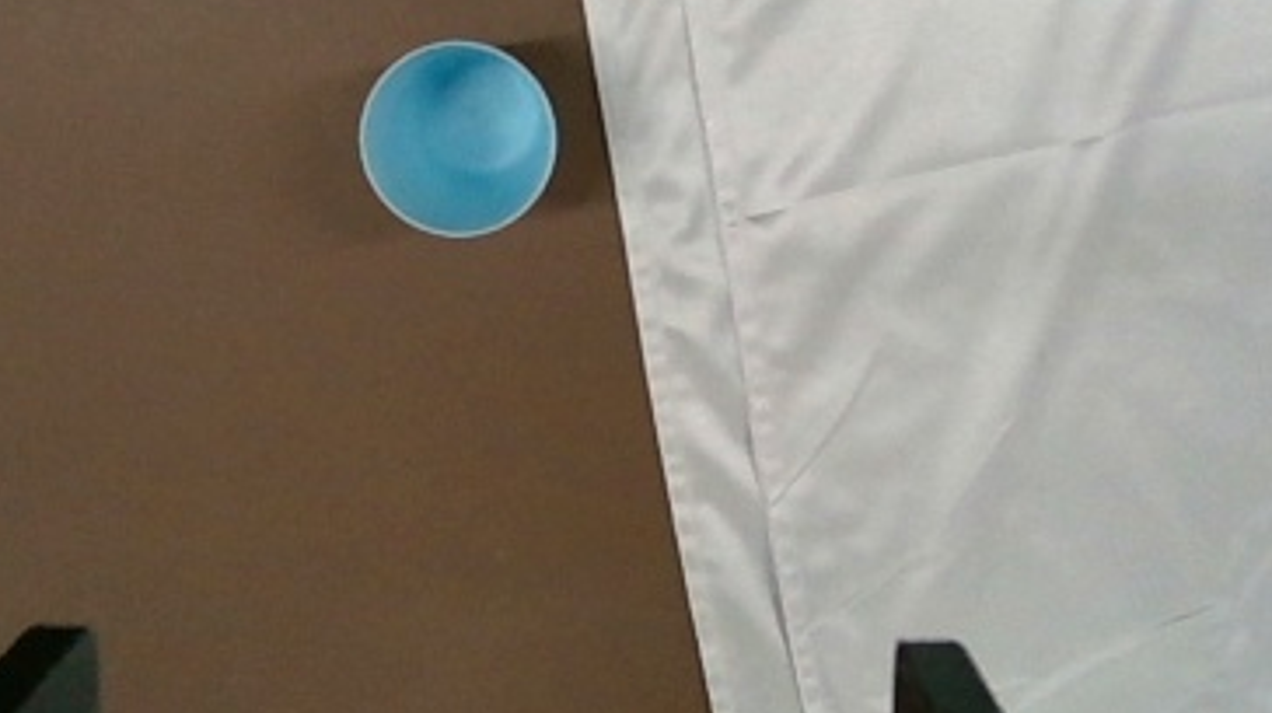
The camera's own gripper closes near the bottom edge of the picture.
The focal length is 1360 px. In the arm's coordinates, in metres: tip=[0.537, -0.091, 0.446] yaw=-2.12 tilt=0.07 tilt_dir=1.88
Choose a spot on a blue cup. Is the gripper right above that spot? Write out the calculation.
Blue cup: at (459, 131)
Going straight down, the gripper lands at: (605, 190)
Error right in the picture ~ -0.062 m
Error up in the picture ~ 0.030 m
Picture right, in the arm's axes = (cos(yaw), sin(yaw)) = (cos(-2.12), sin(-2.12)) = (-0.522, -0.853)
Picture up, in the arm's axes = (-sin(yaw), cos(yaw)) = (0.853, -0.522)
Move = error right * picture right + error up * picture up = -0.062 * (-0.522, -0.853) + 0.030 * (0.853, -0.522) = (0.058, 0.037) m
New position = tip + move = (0.537, -0.091) + (0.058, 0.037) = (0.595, -0.054) m
Length of the move = sqrt(0.058**2 + 0.037**2) = 0.069 m
Lined up (within 0.02 m)? 0.069 >= 0.02, so no
